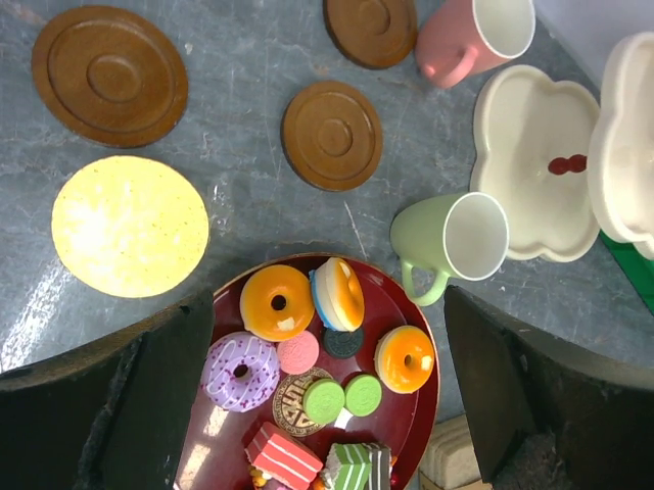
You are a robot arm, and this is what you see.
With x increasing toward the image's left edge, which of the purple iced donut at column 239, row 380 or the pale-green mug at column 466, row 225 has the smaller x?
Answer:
the pale-green mug
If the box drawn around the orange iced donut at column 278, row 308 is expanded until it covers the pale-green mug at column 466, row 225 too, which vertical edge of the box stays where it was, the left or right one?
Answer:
left
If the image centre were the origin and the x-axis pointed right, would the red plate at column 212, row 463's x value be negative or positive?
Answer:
negative
